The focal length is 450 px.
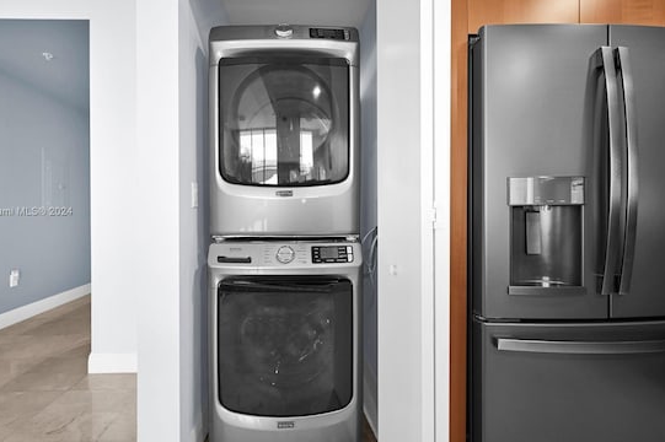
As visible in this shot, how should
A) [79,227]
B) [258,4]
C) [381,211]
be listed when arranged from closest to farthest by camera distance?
1. [381,211]
2. [258,4]
3. [79,227]

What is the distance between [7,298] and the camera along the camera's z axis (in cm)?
415

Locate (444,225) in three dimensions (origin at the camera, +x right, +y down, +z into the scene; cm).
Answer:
(30, 1, 123)

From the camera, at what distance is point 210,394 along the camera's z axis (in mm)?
1997

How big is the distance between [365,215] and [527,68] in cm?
145

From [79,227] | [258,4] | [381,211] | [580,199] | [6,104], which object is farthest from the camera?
[79,227]

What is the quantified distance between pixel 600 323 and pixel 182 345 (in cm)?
147

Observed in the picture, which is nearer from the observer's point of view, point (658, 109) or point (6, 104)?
point (658, 109)

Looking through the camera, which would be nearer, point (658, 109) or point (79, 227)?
point (658, 109)

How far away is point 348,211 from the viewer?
2094 millimetres

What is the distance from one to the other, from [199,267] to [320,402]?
0.83 metres

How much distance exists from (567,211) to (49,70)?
4431 millimetres

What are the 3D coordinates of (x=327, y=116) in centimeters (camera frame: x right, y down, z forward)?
(-2, -48, 208)

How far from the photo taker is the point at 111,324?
3.09 metres

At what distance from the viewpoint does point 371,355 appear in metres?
2.62

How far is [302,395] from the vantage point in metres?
2.02

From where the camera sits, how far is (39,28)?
3.18 meters

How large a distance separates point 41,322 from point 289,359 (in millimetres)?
3565

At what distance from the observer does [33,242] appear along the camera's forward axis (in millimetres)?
4534

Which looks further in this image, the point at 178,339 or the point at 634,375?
the point at 178,339

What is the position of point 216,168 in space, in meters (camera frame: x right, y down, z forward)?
(-0.52, -0.24, 2.03)

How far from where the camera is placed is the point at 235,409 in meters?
2.00

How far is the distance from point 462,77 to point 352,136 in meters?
0.73
